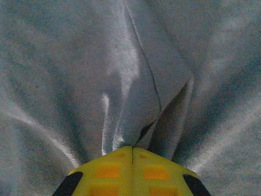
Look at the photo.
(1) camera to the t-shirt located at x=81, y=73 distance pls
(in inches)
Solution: 4.8
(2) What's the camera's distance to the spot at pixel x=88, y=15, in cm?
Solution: 11.9
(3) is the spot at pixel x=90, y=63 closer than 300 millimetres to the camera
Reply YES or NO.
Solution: YES
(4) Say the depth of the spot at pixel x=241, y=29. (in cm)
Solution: 9.7
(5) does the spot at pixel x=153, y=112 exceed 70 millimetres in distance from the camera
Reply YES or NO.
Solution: YES
